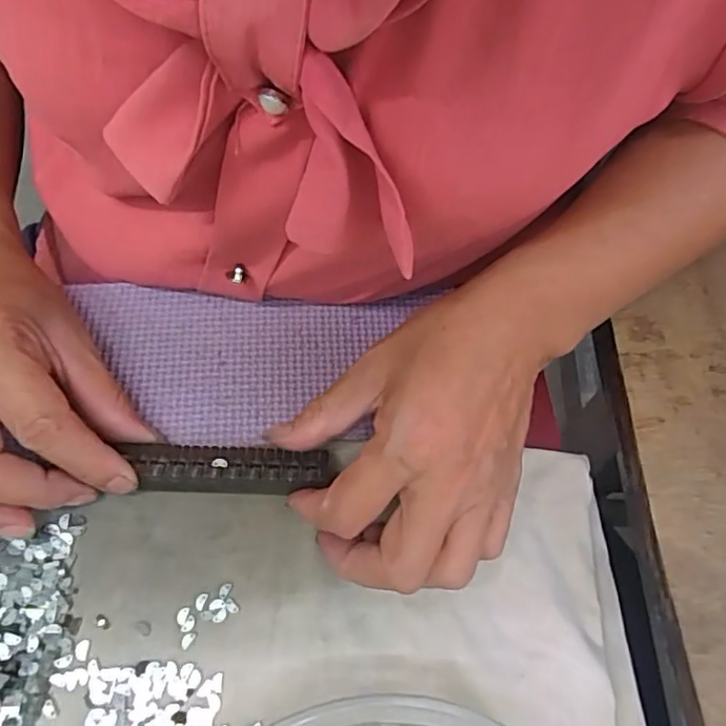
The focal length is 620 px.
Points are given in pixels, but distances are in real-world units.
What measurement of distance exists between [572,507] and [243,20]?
23.3cm

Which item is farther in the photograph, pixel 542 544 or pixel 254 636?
pixel 542 544

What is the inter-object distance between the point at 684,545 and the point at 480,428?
0.324 ft

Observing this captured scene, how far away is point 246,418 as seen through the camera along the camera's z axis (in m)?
0.29

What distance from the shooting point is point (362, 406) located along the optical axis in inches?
9.89

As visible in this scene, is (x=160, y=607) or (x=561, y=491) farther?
(x=561, y=491)

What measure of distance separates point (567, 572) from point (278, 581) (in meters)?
0.12

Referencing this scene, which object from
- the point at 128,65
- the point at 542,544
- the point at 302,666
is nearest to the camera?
the point at 128,65

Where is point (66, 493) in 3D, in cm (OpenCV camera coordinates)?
(-11.6, 5.1, 24.1)

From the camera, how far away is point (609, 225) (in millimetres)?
250

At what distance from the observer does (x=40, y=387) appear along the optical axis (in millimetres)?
227

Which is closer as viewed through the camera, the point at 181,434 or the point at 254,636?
the point at 254,636

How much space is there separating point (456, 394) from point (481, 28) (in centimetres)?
11.9

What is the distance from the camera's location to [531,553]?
10.50 inches

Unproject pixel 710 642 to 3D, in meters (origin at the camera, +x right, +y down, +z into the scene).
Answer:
(0.132, 0.106, 0.233)

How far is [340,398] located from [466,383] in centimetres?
5.4

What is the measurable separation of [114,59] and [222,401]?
0.483 ft

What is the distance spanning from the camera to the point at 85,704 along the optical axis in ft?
0.74

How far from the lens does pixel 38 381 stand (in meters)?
0.23

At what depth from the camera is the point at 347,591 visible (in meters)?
0.25

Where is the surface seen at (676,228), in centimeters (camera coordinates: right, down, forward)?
(13.2, -5.7, 26.0)

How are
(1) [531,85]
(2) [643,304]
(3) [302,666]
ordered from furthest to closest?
(2) [643,304]
(3) [302,666]
(1) [531,85]

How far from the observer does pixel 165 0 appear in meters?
0.17
